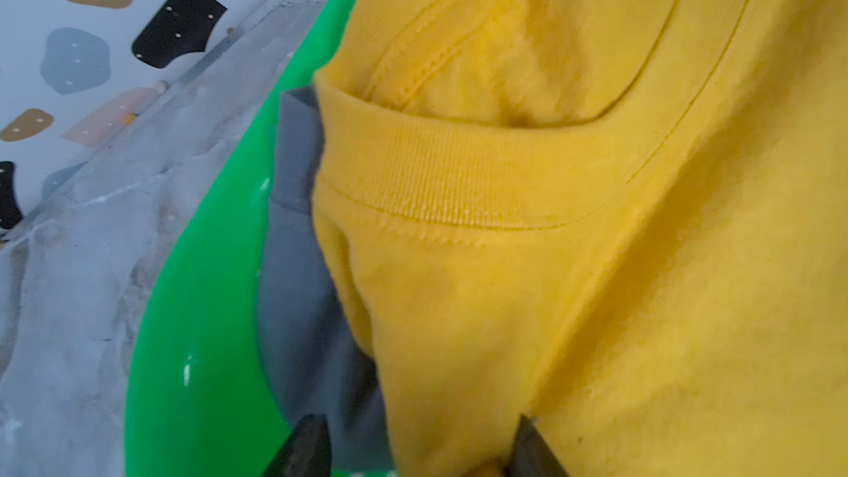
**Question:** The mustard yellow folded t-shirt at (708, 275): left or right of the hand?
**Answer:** Confirmed: right.

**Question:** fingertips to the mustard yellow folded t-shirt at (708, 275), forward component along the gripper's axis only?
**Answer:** The mustard yellow folded t-shirt at (708, 275) is 0.019 meters ahead.

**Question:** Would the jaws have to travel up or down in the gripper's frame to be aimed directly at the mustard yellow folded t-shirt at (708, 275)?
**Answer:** For pointing at the mustard yellow folded t-shirt at (708, 275), the required vertical shift in the end effector's frame is up.

